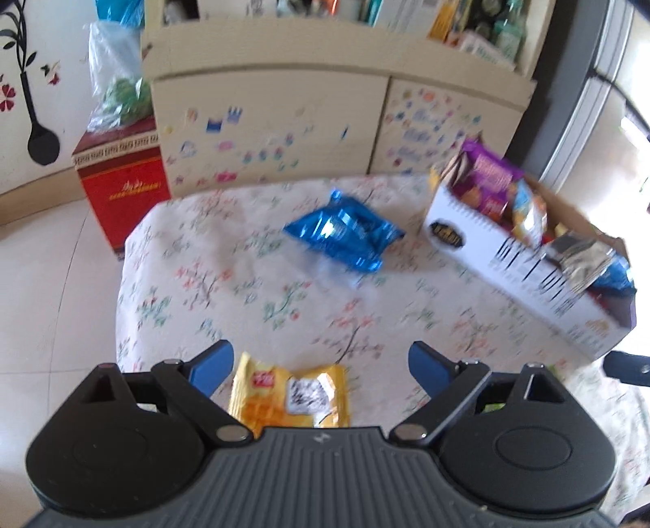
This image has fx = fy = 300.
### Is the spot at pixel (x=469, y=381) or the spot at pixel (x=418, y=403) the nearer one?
The spot at pixel (x=469, y=381), it seems.

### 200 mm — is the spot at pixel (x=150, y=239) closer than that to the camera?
No

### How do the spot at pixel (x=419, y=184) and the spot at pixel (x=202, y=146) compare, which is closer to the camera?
The spot at pixel (x=202, y=146) is nearer the lens.

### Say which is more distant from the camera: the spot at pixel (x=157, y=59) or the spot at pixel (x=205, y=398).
That would be the spot at pixel (x=157, y=59).

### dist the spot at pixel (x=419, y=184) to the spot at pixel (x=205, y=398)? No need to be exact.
Roughly 409 mm.

